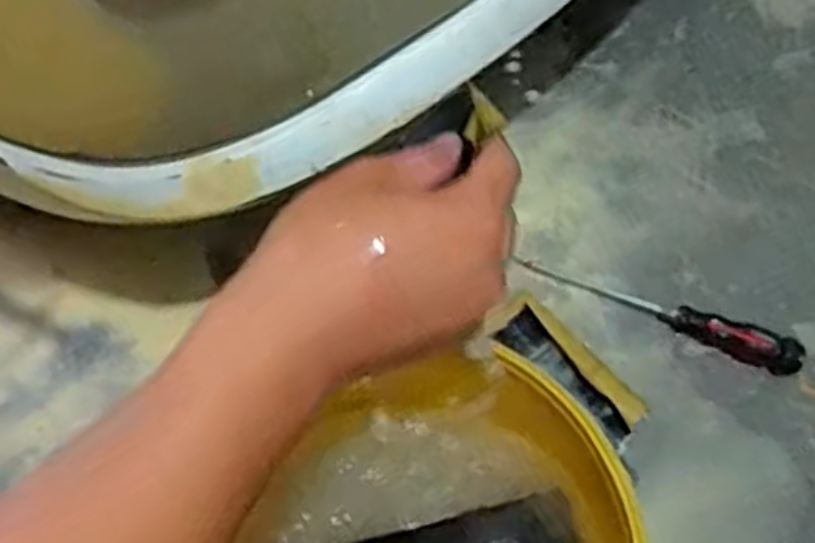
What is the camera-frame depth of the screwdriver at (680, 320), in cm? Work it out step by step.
Edge pixels: (513, 259), (804, 361)
Physical size across the line of sight ≈ 23.9 cm
Size in pixels = √((804 - 513)² + (361 - 259)²) = 308 px
Focal length ≈ 930 px
Depth = focal length × physical size / size in pixels = 930 × 23.9 / 308 = 72.2 cm
